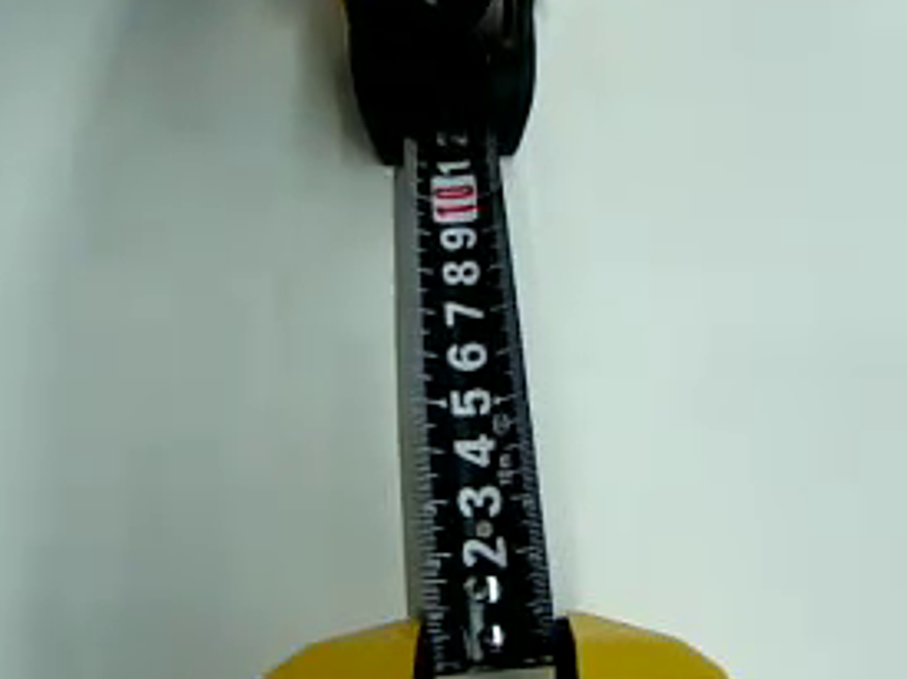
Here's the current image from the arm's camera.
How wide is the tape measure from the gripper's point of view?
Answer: 2.3 cm
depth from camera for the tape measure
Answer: 12.1 cm
